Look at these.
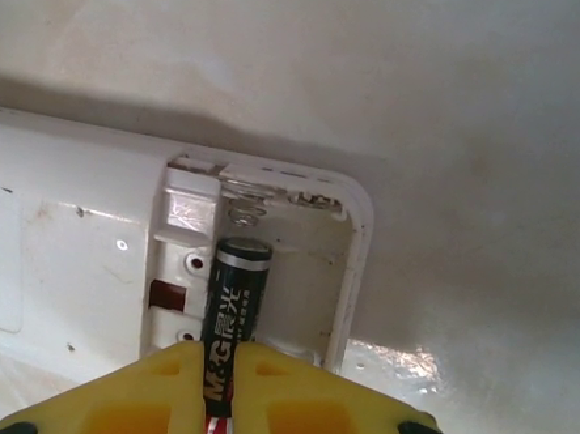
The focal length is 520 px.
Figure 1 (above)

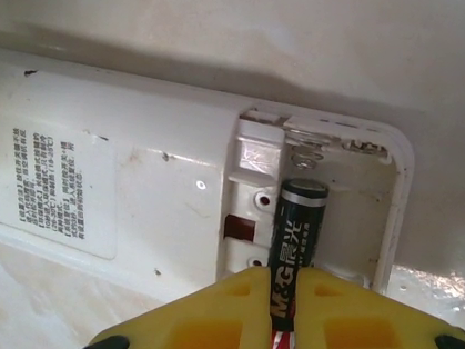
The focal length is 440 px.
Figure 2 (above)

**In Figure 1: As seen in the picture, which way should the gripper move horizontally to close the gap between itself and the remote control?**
left

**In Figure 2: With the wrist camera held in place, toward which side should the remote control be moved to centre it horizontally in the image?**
right

